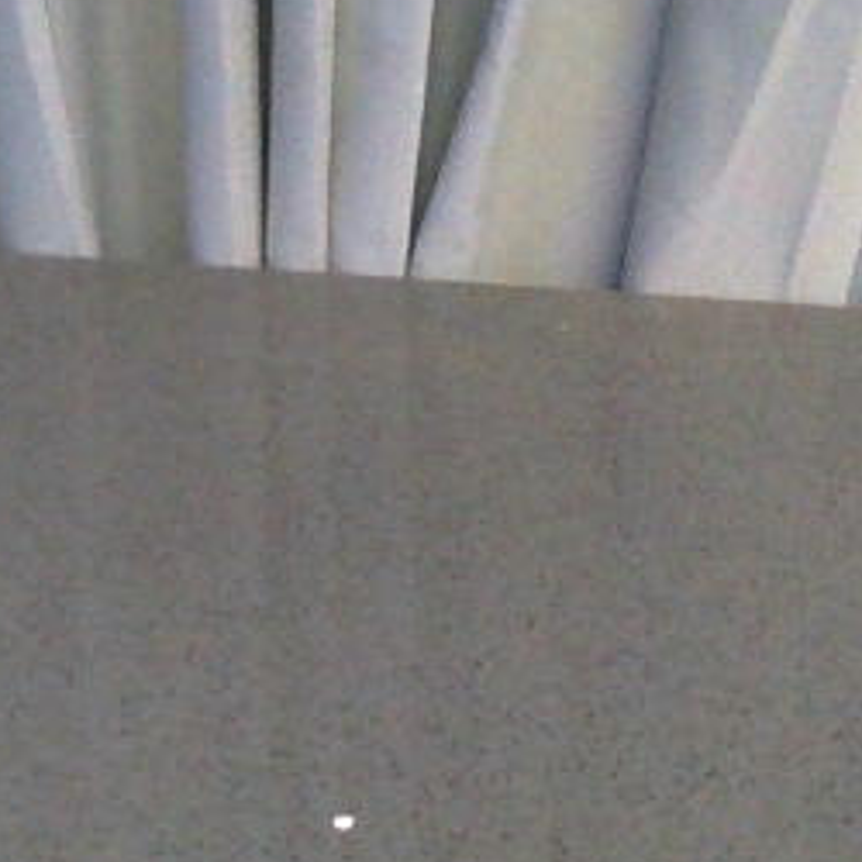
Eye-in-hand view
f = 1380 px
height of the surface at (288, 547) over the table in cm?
0.0cm
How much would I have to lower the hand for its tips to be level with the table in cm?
23.3cm
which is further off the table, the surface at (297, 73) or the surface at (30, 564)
the surface at (297, 73)
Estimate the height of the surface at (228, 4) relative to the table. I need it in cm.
13.5cm
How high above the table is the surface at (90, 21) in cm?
11.7cm
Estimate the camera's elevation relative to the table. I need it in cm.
30.6cm
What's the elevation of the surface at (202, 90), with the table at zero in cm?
9.2cm
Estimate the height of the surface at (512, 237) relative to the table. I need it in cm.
2.1cm
